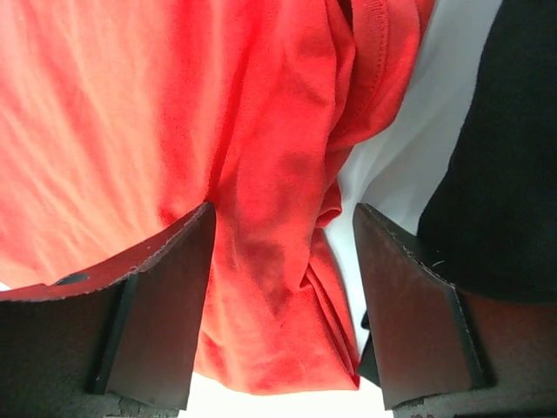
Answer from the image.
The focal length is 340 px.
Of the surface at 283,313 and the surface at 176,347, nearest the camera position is the surface at 176,347.
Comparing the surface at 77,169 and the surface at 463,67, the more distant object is the surface at 77,169.
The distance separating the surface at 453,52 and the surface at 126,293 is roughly 130 mm.
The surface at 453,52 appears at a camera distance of 121 mm.
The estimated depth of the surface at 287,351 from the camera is 176 mm.
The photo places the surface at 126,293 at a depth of 76 mm.
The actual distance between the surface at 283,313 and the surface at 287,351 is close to 24 mm.
